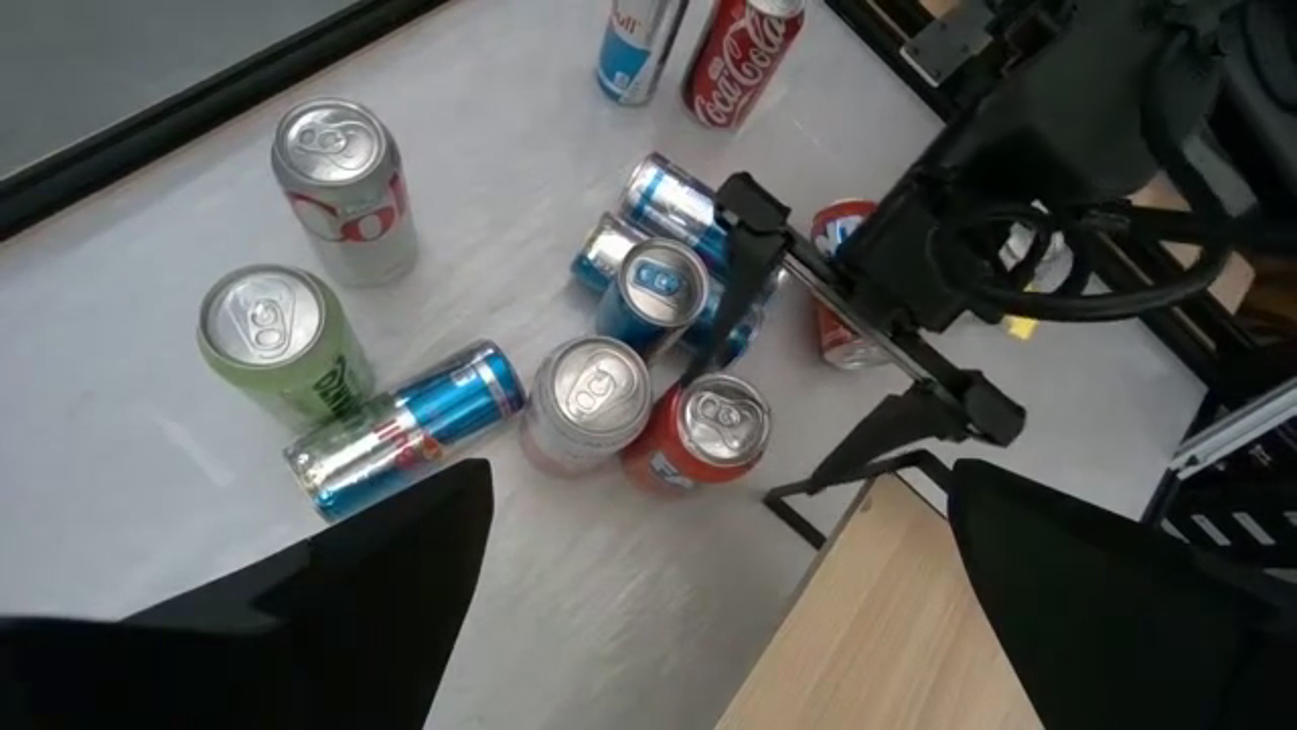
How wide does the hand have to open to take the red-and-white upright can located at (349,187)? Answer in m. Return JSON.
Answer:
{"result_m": 0.066}
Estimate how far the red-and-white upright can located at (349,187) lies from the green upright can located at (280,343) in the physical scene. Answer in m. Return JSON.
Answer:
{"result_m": 0.090}
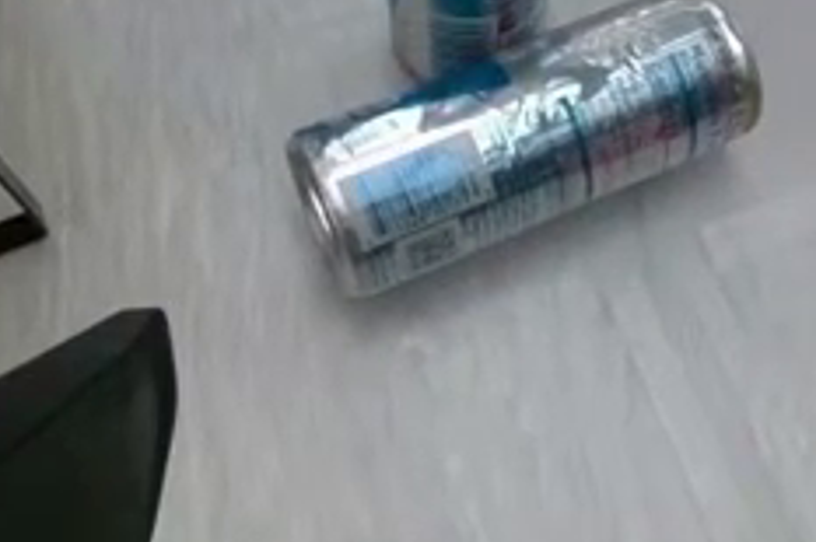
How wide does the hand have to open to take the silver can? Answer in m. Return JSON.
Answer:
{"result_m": 0.047}
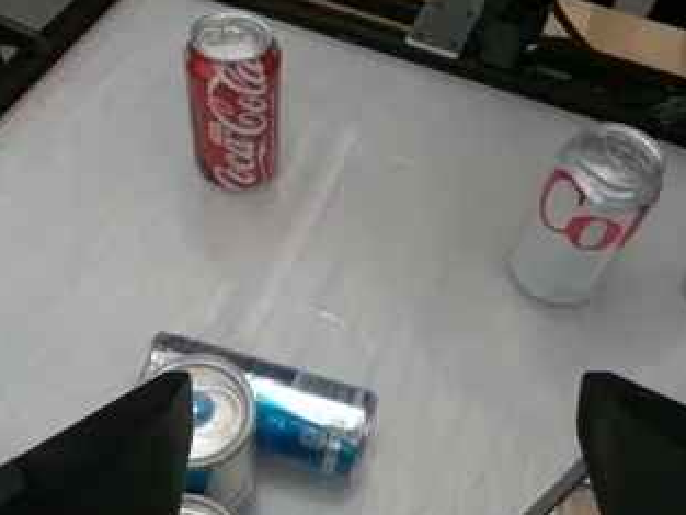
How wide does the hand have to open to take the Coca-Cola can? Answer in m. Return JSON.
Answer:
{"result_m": 0.061}
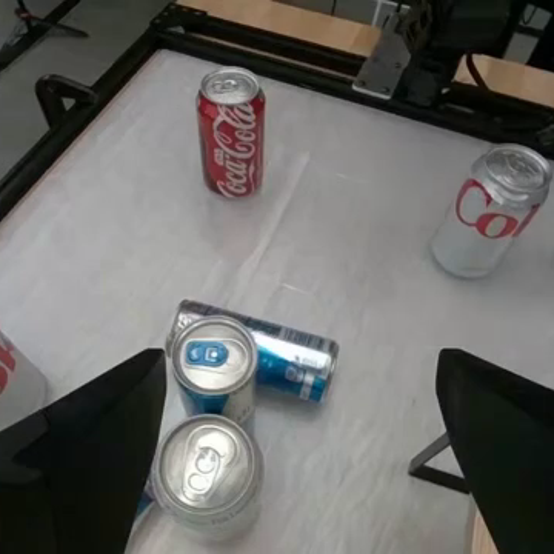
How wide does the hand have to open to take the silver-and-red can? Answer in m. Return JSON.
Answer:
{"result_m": 0.063}
